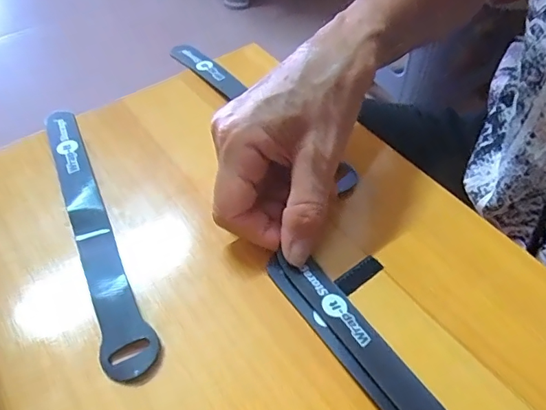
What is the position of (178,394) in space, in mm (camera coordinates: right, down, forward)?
(-43, 86, 206)

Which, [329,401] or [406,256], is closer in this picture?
[329,401]

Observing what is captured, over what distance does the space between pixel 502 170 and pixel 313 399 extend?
0.629ft

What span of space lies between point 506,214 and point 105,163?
0.268 metres

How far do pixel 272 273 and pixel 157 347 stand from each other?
2.73 inches

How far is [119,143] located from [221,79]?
0.091 metres

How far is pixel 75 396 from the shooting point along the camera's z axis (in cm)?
20.8

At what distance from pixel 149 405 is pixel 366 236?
5.61 inches

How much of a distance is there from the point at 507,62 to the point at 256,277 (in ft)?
1.044

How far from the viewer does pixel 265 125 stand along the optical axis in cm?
22.5

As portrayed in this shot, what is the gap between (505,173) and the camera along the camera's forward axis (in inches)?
11.57

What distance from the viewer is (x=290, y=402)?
20.7cm

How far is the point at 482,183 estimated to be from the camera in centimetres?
33.1

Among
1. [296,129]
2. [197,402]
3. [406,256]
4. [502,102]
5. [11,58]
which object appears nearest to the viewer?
[197,402]

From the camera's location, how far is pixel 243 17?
1748mm

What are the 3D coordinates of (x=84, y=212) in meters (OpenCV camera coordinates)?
(-0.108, 0.005, 0.262)

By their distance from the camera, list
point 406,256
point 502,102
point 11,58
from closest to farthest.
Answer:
point 406,256, point 502,102, point 11,58

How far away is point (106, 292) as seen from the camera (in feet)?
0.764

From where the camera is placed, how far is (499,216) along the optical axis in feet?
1.029

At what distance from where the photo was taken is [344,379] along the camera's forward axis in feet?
0.699

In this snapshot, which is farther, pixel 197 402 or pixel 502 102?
pixel 502 102

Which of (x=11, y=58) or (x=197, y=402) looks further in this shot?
(x=11, y=58)

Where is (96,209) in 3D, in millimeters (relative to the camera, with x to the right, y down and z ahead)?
(-102, 3, 265)
